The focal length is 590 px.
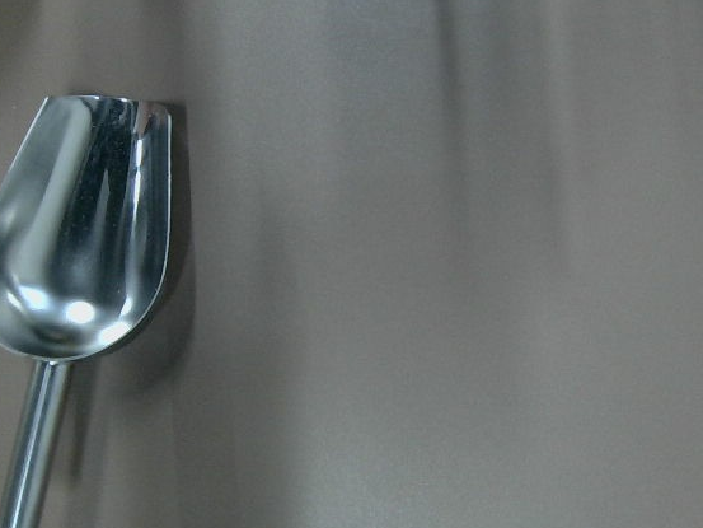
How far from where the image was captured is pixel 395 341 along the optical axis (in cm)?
30.4

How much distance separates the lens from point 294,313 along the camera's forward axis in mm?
311

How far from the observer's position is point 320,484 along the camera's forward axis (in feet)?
0.983

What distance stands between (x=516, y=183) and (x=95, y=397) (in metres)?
0.248

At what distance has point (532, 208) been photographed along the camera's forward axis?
1.000 ft

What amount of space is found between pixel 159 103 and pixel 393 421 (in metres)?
0.214

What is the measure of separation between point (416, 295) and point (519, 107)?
11.4 cm

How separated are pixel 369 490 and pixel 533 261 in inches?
5.68

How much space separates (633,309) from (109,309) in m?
0.258

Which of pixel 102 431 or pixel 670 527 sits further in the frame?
pixel 102 431

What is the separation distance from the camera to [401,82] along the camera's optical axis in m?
0.317

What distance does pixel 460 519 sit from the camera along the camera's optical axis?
0.953 feet

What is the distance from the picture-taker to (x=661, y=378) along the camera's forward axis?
0.946 feet

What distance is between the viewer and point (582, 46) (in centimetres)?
31.0

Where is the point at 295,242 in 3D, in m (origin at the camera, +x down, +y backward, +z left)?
(-0.011, -0.314, 0.030)

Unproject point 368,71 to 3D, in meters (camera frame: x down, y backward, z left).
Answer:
(-0.104, -0.320, -0.009)

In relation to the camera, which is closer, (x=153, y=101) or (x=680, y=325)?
(x=680, y=325)

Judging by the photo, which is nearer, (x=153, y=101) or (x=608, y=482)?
(x=608, y=482)

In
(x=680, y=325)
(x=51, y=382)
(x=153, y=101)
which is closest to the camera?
(x=51, y=382)

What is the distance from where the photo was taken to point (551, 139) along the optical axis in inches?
12.09

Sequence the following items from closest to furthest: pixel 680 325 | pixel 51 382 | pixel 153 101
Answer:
pixel 51 382
pixel 680 325
pixel 153 101

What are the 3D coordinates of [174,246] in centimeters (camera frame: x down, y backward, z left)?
(-0.9, -31.5, 9.4)

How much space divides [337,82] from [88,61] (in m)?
0.143
